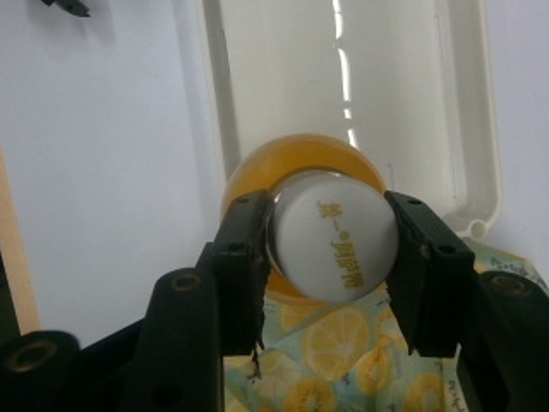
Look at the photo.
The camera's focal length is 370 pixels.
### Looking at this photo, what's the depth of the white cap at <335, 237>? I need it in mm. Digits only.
89

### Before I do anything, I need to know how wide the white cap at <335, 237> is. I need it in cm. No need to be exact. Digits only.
3

